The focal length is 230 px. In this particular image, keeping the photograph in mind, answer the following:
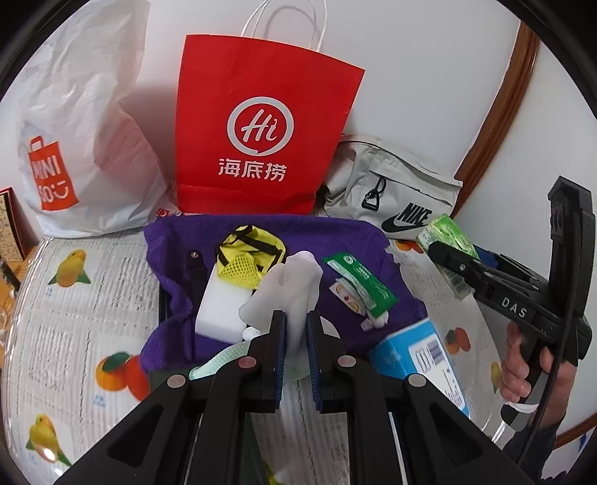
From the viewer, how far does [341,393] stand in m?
0.065

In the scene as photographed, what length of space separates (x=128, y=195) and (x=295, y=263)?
0.247 metres

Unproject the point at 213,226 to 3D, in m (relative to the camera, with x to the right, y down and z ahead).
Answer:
(-0.111, -0.045, 0.296)

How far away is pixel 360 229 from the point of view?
385 mm

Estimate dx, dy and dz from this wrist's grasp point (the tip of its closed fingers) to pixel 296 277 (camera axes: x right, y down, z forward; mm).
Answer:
(1, -24, 13)

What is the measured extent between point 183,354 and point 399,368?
0.731 ft

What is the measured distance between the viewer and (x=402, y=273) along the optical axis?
396 mm

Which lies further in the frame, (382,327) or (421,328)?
(382,327)

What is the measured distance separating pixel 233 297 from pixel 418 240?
0.623ft

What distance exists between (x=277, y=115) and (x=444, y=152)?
49.9 centimetres

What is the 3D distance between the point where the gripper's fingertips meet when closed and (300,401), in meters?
0.140

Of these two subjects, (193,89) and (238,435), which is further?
(193,89)

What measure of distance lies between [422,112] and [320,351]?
0.553 meters

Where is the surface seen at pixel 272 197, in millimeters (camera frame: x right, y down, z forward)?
(-34, -95, 343)

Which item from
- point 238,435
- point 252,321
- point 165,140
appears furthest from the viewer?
point 165,140

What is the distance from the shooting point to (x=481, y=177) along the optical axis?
481mm

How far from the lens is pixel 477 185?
50.4 centimetres

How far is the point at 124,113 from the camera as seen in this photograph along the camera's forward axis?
0.170 m

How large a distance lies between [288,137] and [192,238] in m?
0.186

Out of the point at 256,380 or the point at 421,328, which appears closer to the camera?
the point at 256,380

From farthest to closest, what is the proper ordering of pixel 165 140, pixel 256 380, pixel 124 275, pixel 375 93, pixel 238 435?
pixel 375 93
pixel 165 140
pixel 124 275
pixel 256 380
pixel 238 435

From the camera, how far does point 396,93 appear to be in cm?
34.4

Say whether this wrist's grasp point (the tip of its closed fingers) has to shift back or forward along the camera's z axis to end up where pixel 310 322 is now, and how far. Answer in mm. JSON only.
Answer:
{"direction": "back", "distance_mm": 20}

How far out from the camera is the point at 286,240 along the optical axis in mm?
348

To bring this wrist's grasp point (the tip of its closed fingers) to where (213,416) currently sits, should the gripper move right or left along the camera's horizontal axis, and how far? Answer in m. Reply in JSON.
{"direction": "left", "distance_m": 0.021}

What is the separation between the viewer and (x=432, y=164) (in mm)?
414

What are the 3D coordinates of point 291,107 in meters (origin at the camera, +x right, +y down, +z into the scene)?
(-0.004, -0.188, 0.239)
